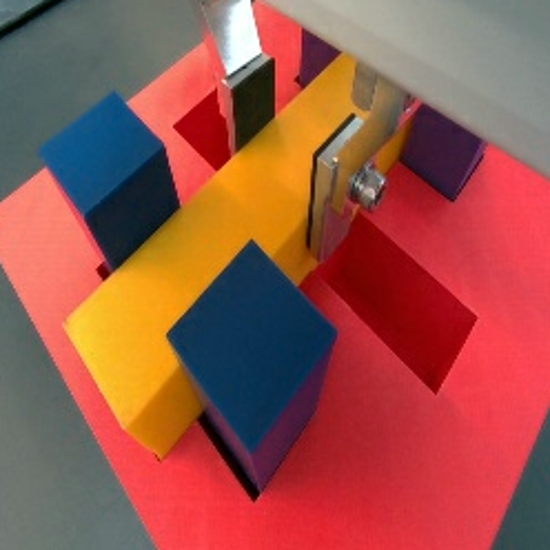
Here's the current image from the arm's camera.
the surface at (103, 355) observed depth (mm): 109
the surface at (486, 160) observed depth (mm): 178
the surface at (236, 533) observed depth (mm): 114
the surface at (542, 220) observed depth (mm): 163
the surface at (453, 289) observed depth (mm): 150
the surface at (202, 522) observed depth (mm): 115
